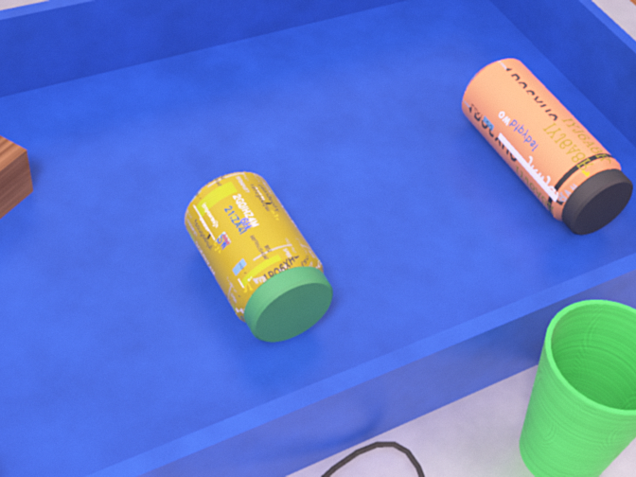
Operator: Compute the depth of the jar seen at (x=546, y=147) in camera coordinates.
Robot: 749 millimetres
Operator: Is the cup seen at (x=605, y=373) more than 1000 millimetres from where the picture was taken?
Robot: no
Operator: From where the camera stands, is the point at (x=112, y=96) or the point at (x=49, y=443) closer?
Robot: the point at (x=49, y=443)
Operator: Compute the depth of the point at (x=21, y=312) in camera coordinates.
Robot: 670 millimetres
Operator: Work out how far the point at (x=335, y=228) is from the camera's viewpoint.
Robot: 747 millimetres
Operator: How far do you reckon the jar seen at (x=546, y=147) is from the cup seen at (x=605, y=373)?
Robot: 199 millimetres
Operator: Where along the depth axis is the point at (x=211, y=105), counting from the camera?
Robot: 823 millimetres
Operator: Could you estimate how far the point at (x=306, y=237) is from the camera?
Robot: 739 millimetres
